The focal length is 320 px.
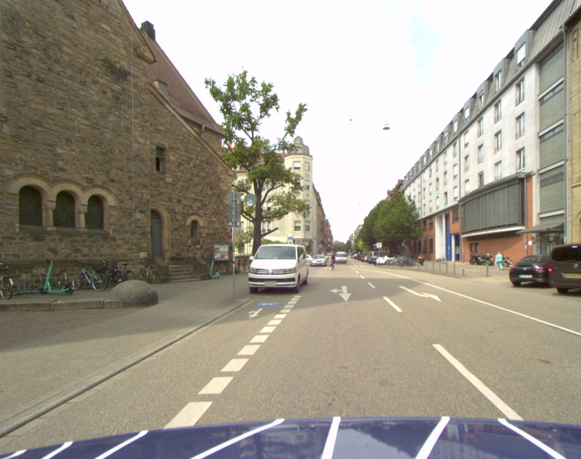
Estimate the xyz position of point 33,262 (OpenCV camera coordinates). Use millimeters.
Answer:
(-8795, 1236, 12667)

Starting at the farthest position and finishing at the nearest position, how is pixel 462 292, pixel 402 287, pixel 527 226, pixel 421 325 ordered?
1. pixel 527 226
2. pixel 402 287
3. pixel 462 292
4. pixel 421 325

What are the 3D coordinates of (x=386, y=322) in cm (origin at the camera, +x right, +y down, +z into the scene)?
(232, 220, 722)

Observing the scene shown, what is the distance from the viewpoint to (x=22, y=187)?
1268cm

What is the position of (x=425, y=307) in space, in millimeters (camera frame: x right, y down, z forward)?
(4151, 2358, 9124)

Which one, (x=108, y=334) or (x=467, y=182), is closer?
(x=108, y=334)

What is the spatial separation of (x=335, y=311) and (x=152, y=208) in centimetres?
1247

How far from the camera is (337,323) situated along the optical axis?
7.39 m

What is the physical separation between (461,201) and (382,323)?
107 ft

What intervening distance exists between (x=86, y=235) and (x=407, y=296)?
42.4 feet

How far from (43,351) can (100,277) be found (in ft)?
23.3

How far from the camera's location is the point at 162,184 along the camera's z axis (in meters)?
18.3

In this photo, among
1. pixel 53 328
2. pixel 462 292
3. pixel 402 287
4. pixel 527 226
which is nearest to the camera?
pixel 53 328

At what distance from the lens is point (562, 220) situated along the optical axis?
62.7 ft

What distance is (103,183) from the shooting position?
14.9 m

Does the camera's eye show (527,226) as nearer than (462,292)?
No

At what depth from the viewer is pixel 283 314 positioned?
8.76m

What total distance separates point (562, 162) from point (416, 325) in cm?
2074

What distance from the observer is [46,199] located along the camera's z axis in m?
13.2

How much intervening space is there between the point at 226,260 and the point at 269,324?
46.2ft

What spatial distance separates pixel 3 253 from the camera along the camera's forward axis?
12090mm

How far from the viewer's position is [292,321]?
313 inches

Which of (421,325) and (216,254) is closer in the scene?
(421,325)
